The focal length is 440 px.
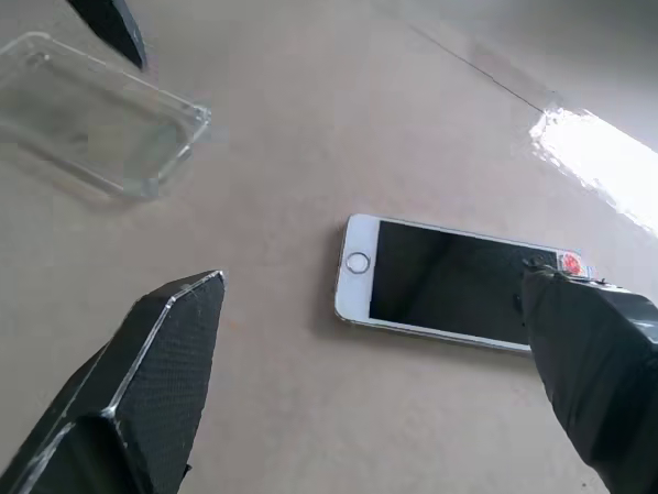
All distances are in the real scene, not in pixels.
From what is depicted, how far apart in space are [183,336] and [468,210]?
0.190 metres

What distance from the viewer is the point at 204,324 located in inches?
3.55

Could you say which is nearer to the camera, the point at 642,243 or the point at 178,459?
the point at 178,459

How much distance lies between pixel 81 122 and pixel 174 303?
22.1cm

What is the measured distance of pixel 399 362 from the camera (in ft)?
0.626

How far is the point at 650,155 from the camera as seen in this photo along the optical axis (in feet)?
0.840

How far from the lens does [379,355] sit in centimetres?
19.2

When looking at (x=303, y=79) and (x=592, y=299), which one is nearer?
(x=592, y=299)

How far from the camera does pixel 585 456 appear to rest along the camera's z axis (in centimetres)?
7.4

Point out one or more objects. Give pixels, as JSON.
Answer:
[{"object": "phone", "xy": [454, 283]}]

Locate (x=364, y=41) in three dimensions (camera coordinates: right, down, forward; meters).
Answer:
(0.025, -0.144, 0.303)

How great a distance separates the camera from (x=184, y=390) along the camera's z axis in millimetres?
78

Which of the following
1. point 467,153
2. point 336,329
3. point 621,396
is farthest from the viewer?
point 467,153

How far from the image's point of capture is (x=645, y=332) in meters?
0.064

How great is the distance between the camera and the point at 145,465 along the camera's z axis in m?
0.064

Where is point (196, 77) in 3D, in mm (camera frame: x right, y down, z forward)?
(-83, -106, 271)

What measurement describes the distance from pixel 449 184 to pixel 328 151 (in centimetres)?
7.1

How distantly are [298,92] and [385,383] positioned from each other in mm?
183
